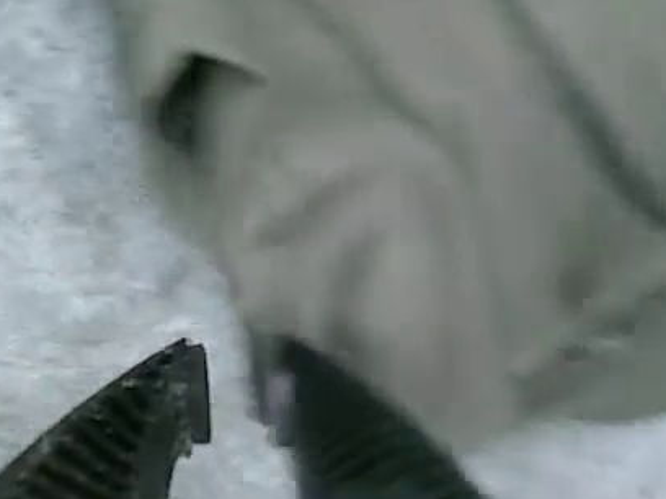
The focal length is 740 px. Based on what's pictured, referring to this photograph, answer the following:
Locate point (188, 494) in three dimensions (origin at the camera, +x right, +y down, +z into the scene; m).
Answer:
(-0.039, 0.066, 0.197)

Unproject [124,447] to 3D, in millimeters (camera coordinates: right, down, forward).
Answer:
(-29, 28, 101)

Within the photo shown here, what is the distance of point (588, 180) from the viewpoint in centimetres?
17.2

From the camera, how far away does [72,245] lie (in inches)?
6.30

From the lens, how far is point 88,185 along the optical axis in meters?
0.155

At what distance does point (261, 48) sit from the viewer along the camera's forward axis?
5.52 inches

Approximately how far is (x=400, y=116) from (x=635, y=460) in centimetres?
13.4

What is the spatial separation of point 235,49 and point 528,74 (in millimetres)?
62

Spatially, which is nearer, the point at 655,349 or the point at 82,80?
the point at 82,80

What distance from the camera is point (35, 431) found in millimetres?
179

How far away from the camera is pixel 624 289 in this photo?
0.600 ft

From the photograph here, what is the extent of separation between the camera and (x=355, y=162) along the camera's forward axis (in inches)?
5.85

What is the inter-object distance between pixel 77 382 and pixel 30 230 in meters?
0.041

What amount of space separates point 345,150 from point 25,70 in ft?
0.215

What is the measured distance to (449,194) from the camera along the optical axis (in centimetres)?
15.9

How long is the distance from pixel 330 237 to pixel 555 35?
60mm

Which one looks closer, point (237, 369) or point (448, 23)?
point (448, 23)

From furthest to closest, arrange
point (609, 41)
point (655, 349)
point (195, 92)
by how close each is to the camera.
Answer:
point (655, 349), point (609, 41), point (195, 92)

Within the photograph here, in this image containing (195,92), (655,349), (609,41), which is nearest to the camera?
(195,92)

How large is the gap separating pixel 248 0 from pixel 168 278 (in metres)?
0.065

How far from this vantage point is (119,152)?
0.504 feet

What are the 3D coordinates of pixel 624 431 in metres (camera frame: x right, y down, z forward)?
(0.081, 0.051, 0.217)

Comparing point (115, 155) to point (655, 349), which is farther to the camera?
point (655, 349)
